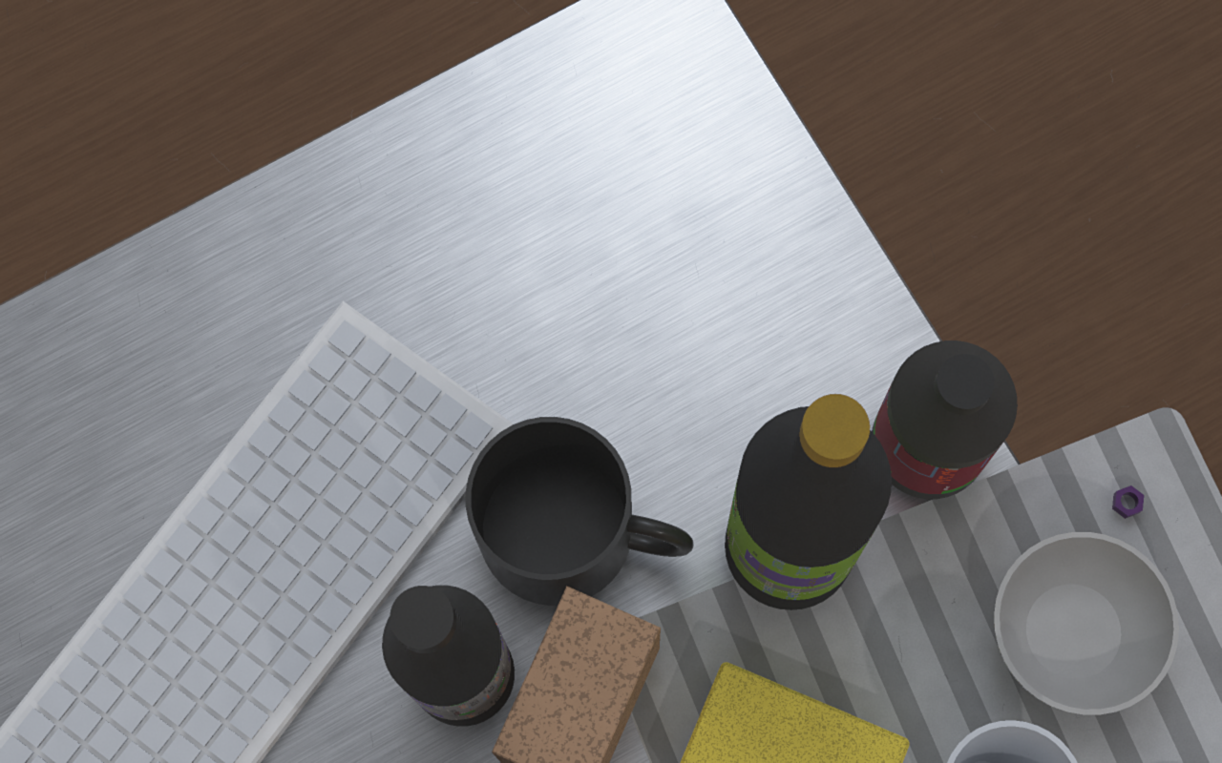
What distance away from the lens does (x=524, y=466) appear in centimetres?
121.9

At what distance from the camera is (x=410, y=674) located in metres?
1.034

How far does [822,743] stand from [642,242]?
32.2cm

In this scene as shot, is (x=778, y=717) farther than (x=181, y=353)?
No

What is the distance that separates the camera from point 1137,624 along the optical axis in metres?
1.183

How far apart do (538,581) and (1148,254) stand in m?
1.231

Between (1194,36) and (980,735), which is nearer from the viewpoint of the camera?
(980,735)

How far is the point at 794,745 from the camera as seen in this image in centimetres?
114.7

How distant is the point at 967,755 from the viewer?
113.7 centimetres

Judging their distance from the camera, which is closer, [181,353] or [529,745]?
[529,745]

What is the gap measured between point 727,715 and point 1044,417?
3.454 ft

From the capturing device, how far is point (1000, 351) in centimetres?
214.0

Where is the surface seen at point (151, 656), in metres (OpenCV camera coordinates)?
(-0.263, 0.158, 1.183)

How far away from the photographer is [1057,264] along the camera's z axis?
2.163m

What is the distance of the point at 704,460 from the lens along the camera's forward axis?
1.223m

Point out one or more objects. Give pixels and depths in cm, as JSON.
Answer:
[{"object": "nut", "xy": [1134, 495], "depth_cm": 120.7}, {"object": "bottle", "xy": [806, 503], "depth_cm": 98.6}]

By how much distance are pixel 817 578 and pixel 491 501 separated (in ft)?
0.723

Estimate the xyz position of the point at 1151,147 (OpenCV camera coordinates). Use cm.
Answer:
(57.4, -24.9, 219.5)
